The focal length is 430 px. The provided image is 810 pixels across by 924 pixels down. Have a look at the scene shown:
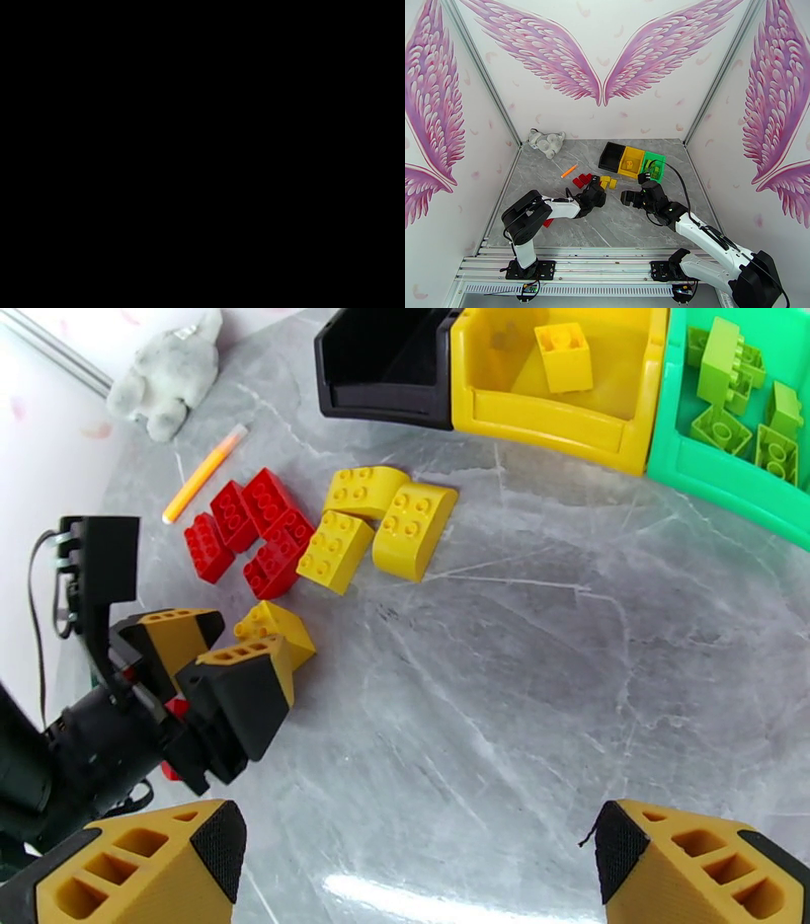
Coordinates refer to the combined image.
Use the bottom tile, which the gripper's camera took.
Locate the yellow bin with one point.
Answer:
(546, 422)

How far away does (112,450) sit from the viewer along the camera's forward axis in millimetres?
612

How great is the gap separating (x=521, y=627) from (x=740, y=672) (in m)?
0.127

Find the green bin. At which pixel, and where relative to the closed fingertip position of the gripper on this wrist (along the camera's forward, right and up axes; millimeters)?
[709,482], offset (77, 146, 117)

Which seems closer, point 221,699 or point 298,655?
point 221,699

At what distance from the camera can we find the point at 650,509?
0.695ft

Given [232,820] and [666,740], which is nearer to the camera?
[232,820]

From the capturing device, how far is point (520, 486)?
24.9 cm

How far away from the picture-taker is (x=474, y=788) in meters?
0.212

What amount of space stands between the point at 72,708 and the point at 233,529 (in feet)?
0.644

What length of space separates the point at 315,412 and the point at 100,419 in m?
0.592

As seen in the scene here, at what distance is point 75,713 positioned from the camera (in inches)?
6.32

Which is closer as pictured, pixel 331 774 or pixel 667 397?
pixel 667 397

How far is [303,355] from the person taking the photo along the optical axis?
396 millimetres

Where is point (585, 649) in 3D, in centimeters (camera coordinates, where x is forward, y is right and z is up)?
(20.9, 8.8, -1.6)

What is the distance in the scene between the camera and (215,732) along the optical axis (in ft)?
0.613

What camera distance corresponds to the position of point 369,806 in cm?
23.2

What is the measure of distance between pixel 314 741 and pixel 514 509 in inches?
7.42

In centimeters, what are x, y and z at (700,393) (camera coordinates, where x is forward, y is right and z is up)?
(18.1, 17.0, 13.4)
